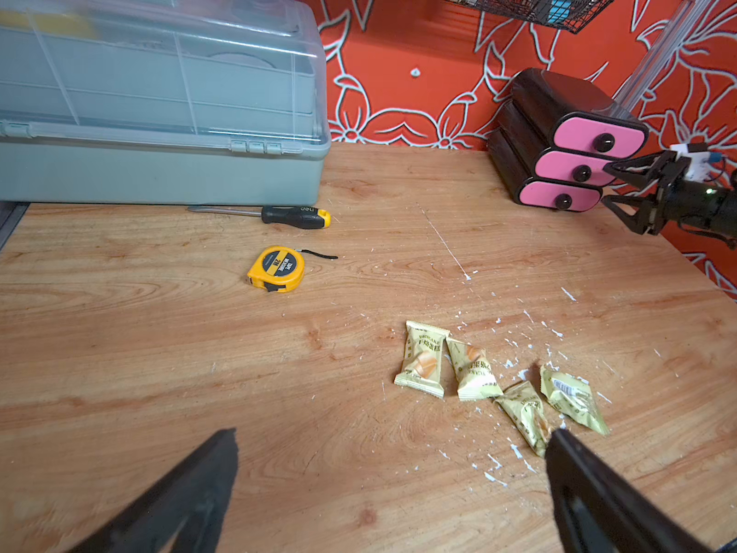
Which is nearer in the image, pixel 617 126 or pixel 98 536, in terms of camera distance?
pixel 98 536

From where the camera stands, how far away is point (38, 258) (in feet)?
1.206

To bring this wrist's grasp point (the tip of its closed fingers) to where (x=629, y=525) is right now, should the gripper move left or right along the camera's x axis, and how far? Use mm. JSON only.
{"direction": "right", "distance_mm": 46}

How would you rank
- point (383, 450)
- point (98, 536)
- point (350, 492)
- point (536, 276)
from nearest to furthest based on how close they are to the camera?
point (98, 536) < point (350, 492) < point (383, 450) < point (536, 276)

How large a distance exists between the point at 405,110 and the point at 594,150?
1.213 feet

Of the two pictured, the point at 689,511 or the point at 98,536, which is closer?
the point at 98,536

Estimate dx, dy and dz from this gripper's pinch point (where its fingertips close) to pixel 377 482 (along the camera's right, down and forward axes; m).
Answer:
(0.003, 0.125, 0.187)

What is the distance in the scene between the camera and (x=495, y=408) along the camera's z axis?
0.342 meters

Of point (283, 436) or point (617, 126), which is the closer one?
point (283, 436)

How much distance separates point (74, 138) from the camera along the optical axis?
345mm

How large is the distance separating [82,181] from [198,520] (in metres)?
0.464

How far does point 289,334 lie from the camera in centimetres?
36.0

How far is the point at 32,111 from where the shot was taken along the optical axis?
1.065ft

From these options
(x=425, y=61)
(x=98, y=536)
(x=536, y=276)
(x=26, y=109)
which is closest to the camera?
(x=98, y=536)

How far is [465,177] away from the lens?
64.5 centimetres

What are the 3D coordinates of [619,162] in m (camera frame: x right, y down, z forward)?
(0.443, -0.189, 0.515)

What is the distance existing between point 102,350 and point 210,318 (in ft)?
0.310

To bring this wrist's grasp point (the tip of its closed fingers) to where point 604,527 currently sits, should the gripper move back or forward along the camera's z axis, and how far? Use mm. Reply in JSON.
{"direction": "back", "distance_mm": 32}

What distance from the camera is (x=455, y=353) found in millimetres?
354

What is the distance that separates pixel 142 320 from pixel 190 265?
78 millimetres

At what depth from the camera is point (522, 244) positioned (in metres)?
0.534

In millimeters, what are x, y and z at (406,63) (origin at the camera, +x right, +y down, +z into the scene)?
(75, -390, 593)

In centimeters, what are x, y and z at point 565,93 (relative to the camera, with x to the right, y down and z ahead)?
(36.4, -31.6, 54.1)

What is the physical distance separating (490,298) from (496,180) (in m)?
0.332

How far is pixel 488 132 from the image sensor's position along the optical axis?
73.9 centimetres

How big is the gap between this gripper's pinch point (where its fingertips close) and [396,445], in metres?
0.234

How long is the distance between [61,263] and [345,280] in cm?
31.9
